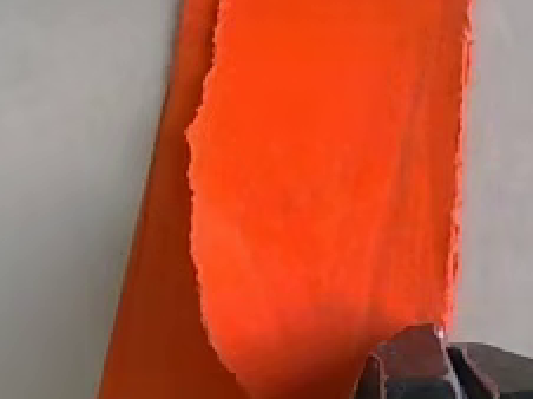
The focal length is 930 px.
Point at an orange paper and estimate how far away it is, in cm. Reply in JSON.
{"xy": [300, 213], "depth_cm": 11.7}
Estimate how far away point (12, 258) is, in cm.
11.9
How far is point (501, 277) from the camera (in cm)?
11.5
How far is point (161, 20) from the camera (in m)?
0.131
